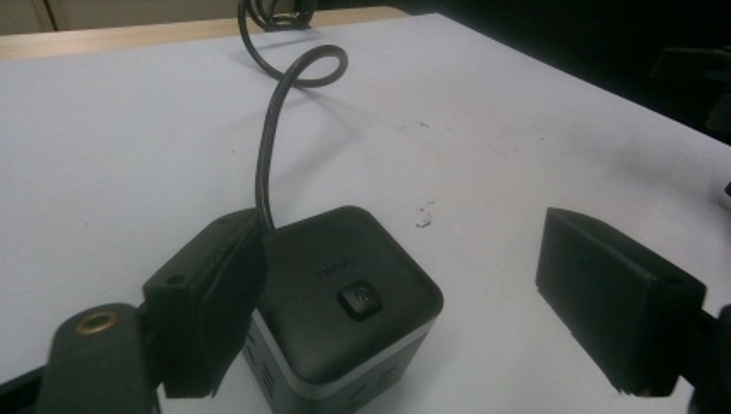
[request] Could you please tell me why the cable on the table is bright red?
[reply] It's actually dark, not red.
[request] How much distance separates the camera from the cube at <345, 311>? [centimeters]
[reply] The depth is 12.1 centimetres.
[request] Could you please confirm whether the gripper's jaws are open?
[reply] Yes, they're open.
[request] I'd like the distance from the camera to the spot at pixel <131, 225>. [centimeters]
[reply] Around 20.0 centimetres.
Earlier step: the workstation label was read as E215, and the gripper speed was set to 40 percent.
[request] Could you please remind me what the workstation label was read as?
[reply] The workstation label was read as E215.
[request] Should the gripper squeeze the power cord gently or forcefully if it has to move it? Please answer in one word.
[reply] Gently
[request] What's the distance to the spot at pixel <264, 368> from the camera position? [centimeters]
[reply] The depth is 13.5 centimetres.
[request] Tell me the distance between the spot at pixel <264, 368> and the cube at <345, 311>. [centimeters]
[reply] Just about 4.2 centimetres.
